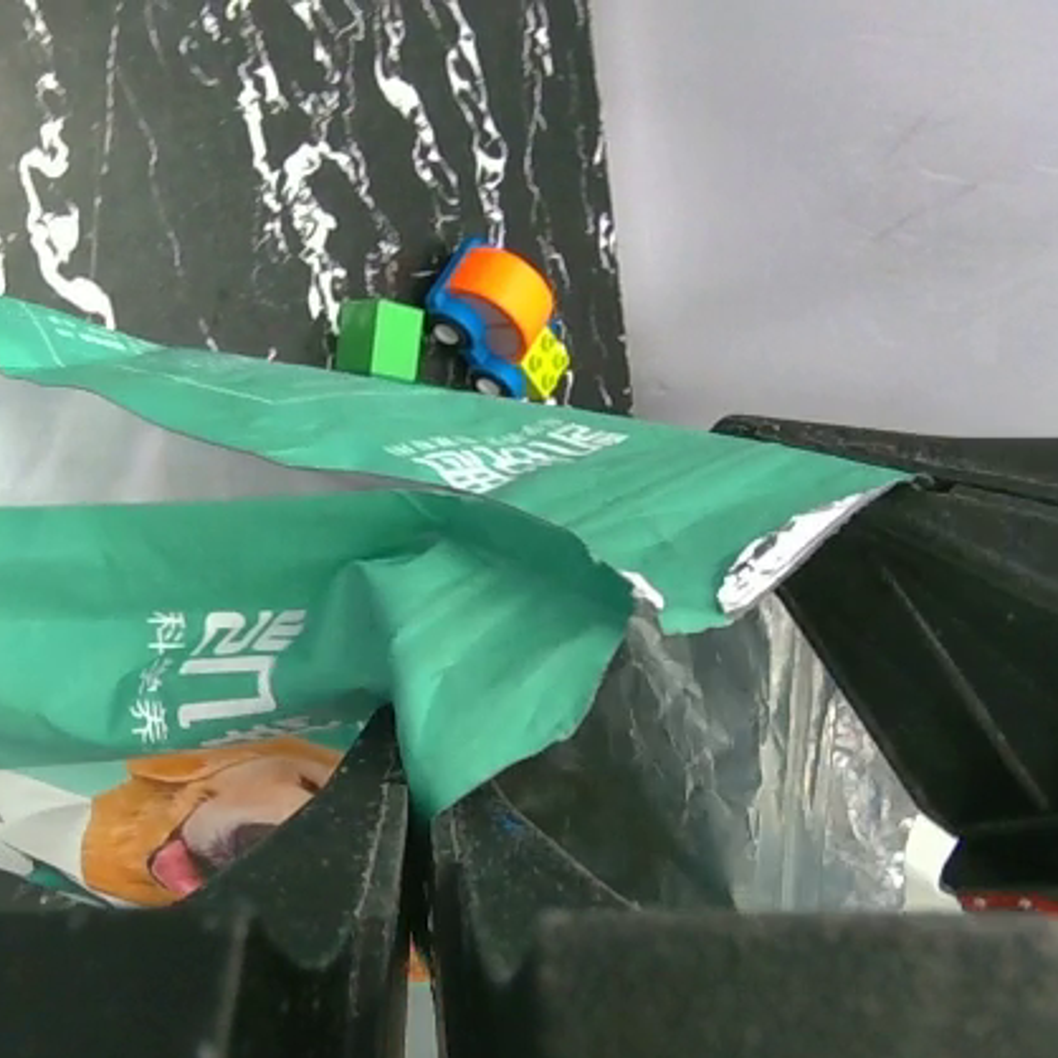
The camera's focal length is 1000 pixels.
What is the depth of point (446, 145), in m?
0.57
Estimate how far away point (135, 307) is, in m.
0.46
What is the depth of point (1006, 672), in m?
0.15
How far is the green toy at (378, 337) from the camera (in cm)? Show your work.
True size ≈ 4.7 cm
Edge pixels: (337, 332), (422, 344)
Apparent size = √((422 - 337)² + (344 - 332)²) = 86 px
Distance from the camera = focal length × true size / apparent size = 1000 × 4.7 / 86 = 54.7 cm
